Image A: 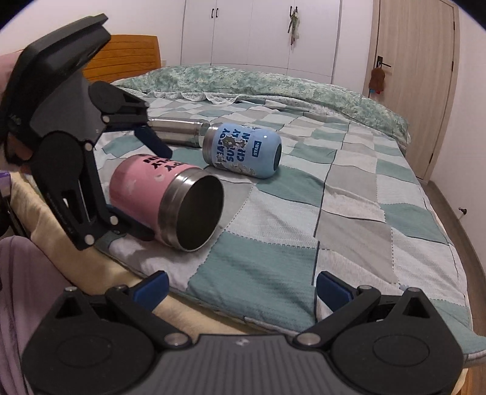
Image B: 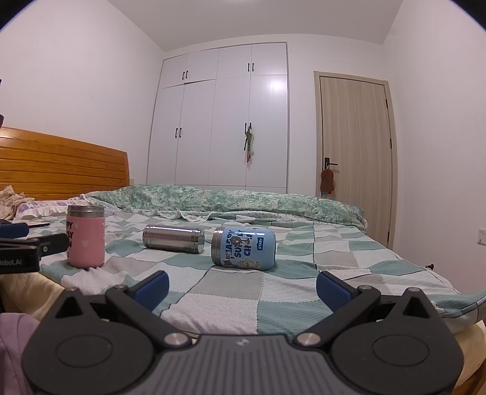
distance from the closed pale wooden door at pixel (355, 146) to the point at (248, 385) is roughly 2503 mm
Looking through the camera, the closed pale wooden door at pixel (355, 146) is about 2093 mm away.
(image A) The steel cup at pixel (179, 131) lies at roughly 449 mm from the camera.
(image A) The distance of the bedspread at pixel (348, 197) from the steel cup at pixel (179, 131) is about 362 mm.
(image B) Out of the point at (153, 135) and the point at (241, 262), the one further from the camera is the point at (153, 135).
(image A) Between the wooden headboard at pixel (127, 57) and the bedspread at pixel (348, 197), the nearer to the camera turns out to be the bedspread.
